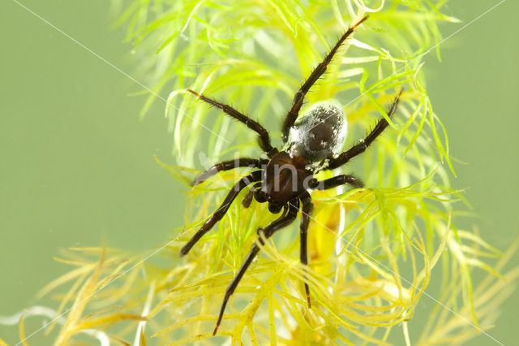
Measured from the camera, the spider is 69mm away.
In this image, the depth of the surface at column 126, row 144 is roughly 76mm.
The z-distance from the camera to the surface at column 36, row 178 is 75mm.
